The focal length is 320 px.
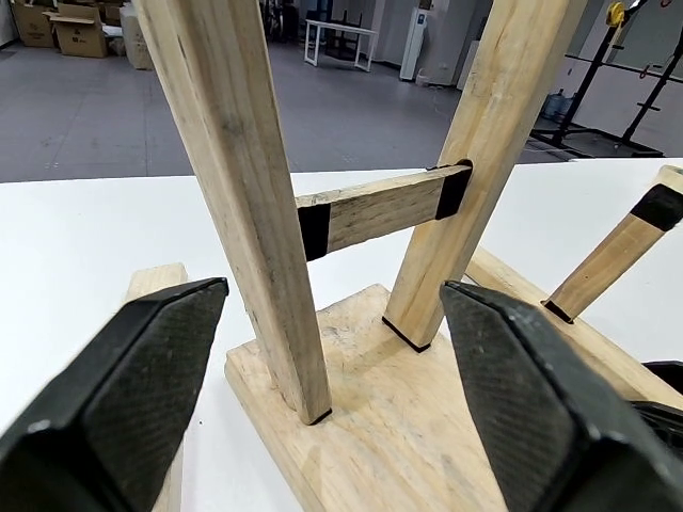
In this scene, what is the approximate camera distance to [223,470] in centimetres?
16.8

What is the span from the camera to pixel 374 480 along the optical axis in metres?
0.153

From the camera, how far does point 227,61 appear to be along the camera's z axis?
73 mm

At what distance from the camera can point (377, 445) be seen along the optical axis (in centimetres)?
16.6

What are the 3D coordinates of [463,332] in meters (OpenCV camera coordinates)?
(0.031, 0.015, 0.083)

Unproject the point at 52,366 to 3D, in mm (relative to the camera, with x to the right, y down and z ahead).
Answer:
(-175, 57, 194)

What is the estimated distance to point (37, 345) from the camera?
0.668 feet

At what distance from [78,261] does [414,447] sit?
29.0cm

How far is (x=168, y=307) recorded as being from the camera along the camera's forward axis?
0.230 feet

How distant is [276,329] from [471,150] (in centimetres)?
13.1

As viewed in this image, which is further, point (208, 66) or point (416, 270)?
point (416, 270)

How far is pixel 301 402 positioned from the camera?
15.6cm

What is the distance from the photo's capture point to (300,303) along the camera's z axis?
0.122 meters

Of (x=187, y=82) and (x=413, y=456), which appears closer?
(x=187, y=82)

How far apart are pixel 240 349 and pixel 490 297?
0.162 m

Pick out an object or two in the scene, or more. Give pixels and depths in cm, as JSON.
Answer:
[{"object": "crossbar", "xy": [379, 208], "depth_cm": 13.7}]

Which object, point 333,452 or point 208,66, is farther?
point 333,452
